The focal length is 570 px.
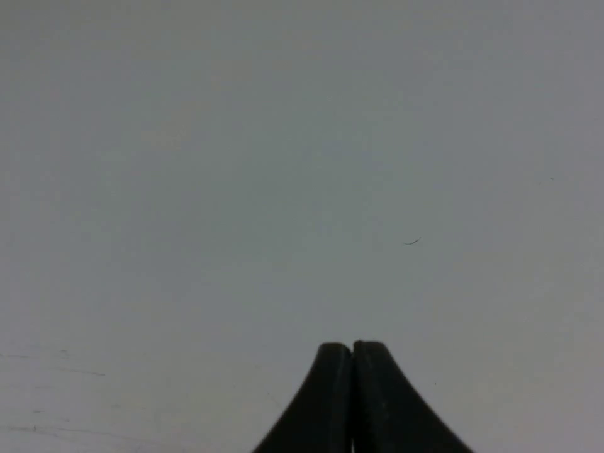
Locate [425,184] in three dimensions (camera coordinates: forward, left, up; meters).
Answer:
(0.315, -0.069, 0.024)

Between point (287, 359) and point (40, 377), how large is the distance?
150mm

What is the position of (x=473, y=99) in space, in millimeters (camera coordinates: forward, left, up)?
(312, -94, 70)

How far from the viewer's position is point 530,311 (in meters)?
0.30

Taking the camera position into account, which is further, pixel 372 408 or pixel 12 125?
pixel 12 125

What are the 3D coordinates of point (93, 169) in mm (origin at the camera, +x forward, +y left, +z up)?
(350, 124, 34)

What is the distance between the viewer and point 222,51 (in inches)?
13.29

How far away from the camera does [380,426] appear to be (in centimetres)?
8.1

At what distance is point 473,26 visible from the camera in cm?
31.3

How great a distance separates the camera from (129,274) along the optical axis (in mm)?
344

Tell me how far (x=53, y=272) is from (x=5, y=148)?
0.08 m

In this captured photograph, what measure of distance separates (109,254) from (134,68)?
0.365 ft

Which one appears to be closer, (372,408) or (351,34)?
(372,408)

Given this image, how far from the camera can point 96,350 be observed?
13.58 inches

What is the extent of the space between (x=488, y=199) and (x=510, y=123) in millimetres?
43

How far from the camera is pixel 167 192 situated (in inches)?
13.43

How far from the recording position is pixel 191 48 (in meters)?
0.34

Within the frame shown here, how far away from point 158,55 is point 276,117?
80mm

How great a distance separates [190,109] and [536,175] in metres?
0.20

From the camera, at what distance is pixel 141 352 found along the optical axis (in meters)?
0.34

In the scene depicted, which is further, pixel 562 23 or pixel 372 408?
pixel 562 23
